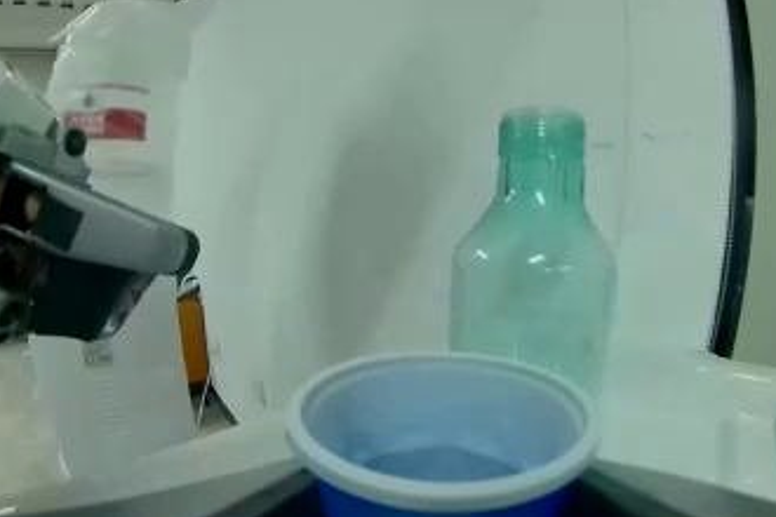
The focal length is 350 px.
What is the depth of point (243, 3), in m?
0.975
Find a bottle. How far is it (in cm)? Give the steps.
Position in the image: (530, 283)
Opposite edges: (463, 235), (614, 259)
Apparent size = √((614 − 463)² + (259 − 235)²) = 153 px
Actual size ≈ 11.2 cm
Distance from the camera = focal length × actual size ÷ apparent size = 350 × 11.2 ÷ 153 = 25.6 cm
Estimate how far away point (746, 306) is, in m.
0.320
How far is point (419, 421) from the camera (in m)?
0.109
